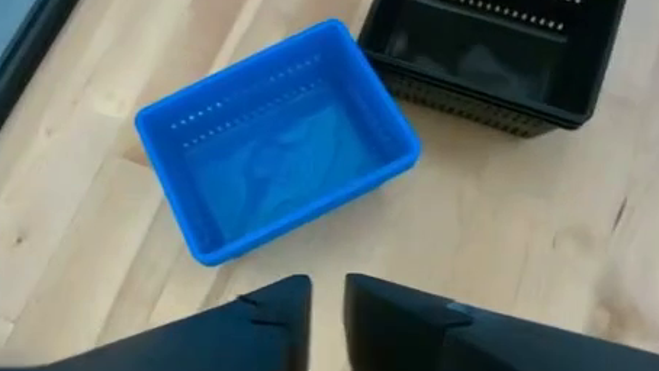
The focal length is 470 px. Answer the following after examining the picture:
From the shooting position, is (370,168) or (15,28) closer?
(370,168)

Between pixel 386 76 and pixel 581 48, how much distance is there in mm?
146

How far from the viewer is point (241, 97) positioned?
342 mm

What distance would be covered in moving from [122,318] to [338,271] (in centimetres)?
16.3

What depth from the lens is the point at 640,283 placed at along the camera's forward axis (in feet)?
1.134

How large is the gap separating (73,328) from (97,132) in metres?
0.161

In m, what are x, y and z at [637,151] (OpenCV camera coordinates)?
(0.232, -0.025, 0.380)

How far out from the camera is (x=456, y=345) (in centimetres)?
5.8

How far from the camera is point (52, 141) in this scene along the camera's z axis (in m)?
0.378

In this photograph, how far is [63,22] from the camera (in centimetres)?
41.8

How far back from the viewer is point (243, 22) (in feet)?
1.378

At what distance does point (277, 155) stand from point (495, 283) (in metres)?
0.184

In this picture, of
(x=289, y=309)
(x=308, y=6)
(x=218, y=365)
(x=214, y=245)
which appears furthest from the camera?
(x=308, y=6)

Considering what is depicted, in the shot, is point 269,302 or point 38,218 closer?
point 269,302

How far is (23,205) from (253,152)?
19.2 cm

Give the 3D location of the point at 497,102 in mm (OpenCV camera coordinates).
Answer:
(113, -56, 335)

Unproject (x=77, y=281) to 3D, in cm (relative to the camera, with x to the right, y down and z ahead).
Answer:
(-19.2, 7.3, 33.6)

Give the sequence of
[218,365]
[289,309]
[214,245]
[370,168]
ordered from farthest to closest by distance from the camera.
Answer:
[370,168] → [214,245] → [289,309] → [218,365]

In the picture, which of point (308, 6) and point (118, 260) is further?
point (308, 6)

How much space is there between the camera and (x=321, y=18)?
0.421m

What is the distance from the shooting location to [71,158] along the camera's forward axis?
372mm

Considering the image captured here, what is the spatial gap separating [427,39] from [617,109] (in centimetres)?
15.7

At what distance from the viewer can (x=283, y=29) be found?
1.370ft
